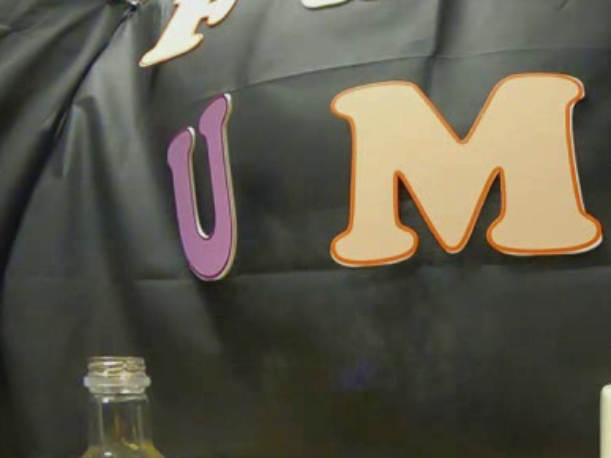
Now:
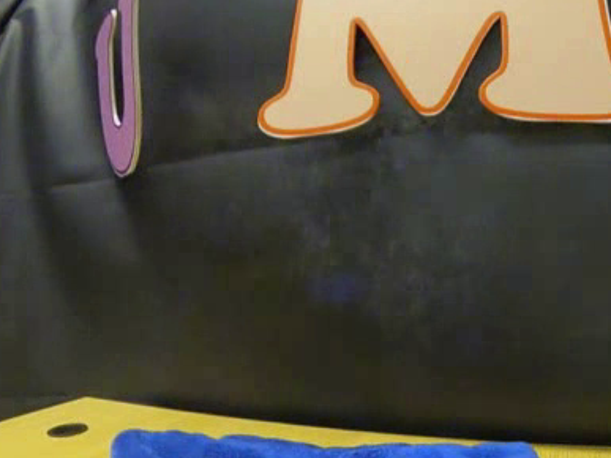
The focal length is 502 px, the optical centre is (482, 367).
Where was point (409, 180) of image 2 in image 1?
[440, 299]
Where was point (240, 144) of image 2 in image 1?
[312, 265]
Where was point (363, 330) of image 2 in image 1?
[407, 404]
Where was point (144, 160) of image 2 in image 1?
[232, 271]
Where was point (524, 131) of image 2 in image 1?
[518, 261]
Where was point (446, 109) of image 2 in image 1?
[464, 248]
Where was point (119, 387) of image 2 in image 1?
[193, 452]
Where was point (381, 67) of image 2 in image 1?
[417, 212]
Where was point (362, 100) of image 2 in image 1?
[406, 240]
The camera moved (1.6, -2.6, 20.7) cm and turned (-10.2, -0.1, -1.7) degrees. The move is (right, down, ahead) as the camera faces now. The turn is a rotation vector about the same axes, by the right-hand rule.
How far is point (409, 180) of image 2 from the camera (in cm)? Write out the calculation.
Match in image 1: (440, 299)
Lens distortion: too large to triangulate
Depth ≈ 44.6 cm
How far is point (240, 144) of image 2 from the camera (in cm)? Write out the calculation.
Match in image 1: (312, 265)
Lens distortion: too large to triangulate
Depth ≈ 44.6 cm
